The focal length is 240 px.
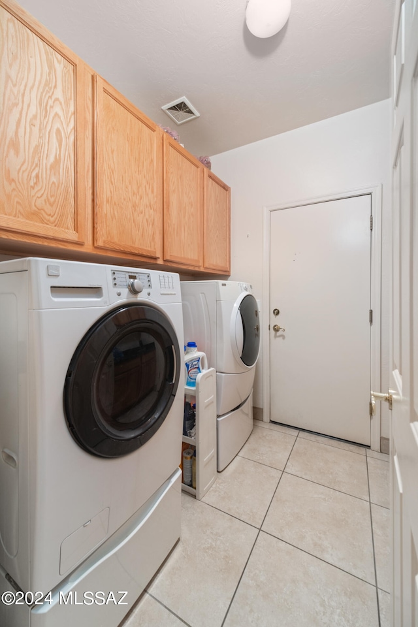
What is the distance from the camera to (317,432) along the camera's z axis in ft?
6.88

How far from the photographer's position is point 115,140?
4.09ft

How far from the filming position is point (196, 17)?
1.22m

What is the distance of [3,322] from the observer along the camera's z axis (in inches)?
27.1

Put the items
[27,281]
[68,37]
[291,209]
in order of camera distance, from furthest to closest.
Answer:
[291,209] → [68,37] → [27,281]

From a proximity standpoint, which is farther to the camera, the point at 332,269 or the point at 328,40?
the point at 332,269

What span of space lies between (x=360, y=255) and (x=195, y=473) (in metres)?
1.95

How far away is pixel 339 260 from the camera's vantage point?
1.95 meters

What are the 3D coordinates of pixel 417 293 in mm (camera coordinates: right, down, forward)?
(350, -34, 406)

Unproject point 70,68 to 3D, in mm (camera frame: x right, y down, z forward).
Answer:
(-602, -1069, 1052)

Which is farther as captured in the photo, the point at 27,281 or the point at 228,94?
the point at 228,94

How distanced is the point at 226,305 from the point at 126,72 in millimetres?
1593

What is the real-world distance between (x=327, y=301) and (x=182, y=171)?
1.52 metres

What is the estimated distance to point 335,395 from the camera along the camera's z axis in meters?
2.01

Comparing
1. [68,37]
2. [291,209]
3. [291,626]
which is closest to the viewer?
[291,626]

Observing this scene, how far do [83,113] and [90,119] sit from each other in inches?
1.4

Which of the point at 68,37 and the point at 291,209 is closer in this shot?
the point at 68,37

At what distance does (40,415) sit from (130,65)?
196cm

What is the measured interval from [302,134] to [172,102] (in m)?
1.10

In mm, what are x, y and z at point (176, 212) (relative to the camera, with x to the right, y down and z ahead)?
(-225, -703, 1682)

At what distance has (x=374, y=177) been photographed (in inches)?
72.0

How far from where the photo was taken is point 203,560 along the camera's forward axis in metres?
1.10

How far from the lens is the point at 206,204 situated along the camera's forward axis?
2.00m
